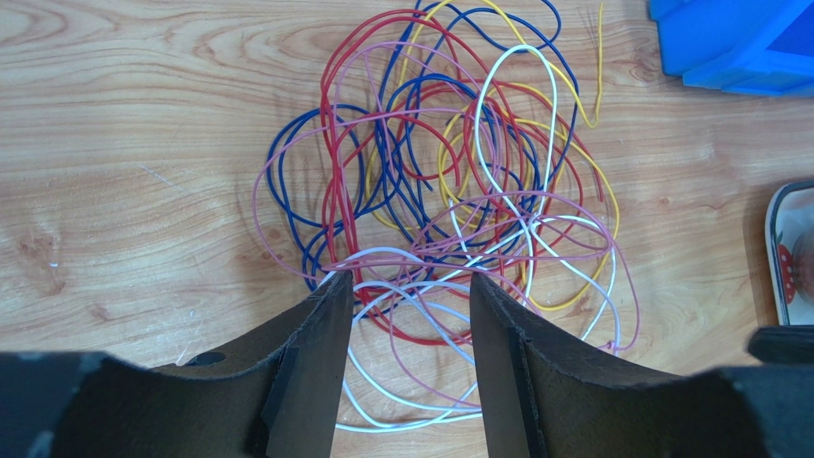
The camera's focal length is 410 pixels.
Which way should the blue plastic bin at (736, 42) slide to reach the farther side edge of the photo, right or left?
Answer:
Left
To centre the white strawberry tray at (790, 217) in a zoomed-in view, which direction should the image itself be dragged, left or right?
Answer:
Left
